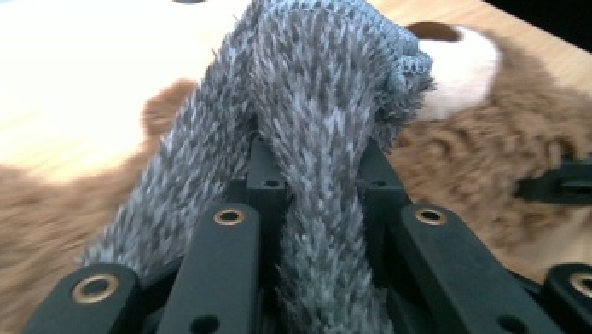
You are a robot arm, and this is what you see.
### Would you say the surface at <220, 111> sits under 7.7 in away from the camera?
Yep

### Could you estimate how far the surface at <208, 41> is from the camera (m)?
From the lens, the surface at <208, 41> is about 0.341 m away.

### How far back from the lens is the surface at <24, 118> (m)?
Measured from the camera, the surface at <24, 118> is 0.271 m away.

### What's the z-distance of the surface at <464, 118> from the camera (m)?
The depth of the surface at <464, 118> is 0.175 m.

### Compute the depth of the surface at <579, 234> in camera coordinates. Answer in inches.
Along the camera's viewing axis, the surface at <579, 234> is 9.4 in out.

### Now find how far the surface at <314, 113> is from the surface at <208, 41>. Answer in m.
A straight line from the surface at <208, 41> to the surface at <314, 113> would be 0.284 m long.

